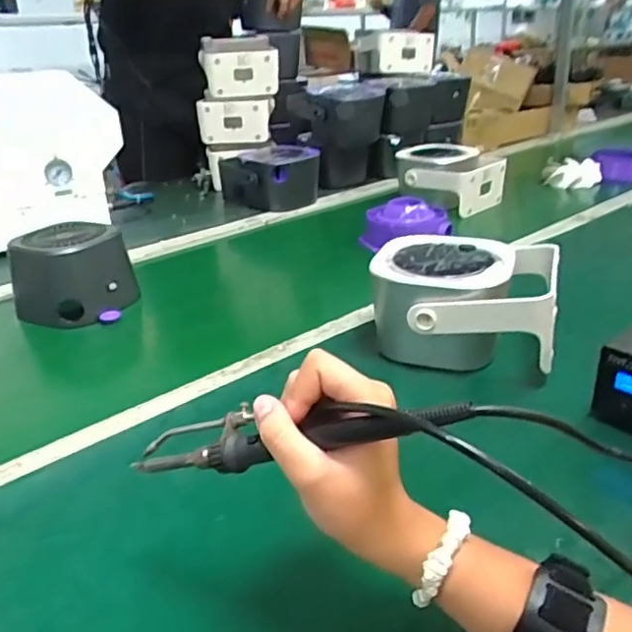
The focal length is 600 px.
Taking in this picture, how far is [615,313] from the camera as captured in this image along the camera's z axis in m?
0.87

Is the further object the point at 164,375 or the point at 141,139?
the point at 141,139

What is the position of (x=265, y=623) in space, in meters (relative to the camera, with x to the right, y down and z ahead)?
(-0.030, 0.185, 0.362)

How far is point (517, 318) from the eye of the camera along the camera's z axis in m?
0.57

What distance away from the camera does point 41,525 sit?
44.7 cm

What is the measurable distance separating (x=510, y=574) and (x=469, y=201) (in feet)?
3.17

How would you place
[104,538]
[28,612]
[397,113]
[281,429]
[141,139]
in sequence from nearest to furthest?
1. [281,429]
2. [28,612]
3. [104,538]
4. [397,113]
5. [141,139]

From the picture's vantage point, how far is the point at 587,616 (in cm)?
29.1

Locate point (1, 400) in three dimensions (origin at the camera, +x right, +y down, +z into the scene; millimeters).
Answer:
(-551, 148, 1057)

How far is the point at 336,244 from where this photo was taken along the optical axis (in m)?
1.28

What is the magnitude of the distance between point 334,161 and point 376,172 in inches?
4.87

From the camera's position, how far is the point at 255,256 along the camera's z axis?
134.1 centimetres

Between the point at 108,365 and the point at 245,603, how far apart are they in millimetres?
524

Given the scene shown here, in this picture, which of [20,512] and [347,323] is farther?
[347,323]

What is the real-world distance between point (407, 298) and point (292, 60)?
121.1cm

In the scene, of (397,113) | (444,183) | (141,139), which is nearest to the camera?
(444,183)

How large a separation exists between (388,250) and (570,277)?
0.47 meters

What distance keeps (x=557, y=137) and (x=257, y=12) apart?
44.67 inches

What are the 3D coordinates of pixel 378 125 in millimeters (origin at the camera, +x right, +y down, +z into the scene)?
(141, -428, 1353)

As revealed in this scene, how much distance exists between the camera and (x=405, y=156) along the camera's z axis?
1.25 metres

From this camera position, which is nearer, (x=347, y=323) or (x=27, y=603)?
(x=27, y=603)

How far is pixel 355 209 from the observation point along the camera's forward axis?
1.23 meters

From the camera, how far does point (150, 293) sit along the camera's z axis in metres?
1.35
